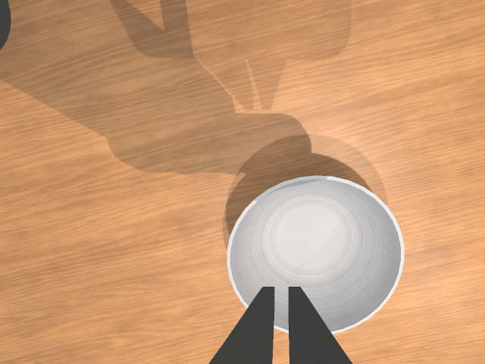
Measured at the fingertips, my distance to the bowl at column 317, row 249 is 17.2 centimetres.
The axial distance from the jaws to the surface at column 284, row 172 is 16.2 centimetres.
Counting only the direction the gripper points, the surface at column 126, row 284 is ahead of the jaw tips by 16.2 centimetres.
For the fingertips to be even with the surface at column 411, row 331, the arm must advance 16.3 centimetres.
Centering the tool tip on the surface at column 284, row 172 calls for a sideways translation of 0.2 centimetres right.
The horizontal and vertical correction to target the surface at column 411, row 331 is 15.1 centimetres right and 16.2 centimetres down.
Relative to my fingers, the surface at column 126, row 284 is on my left.
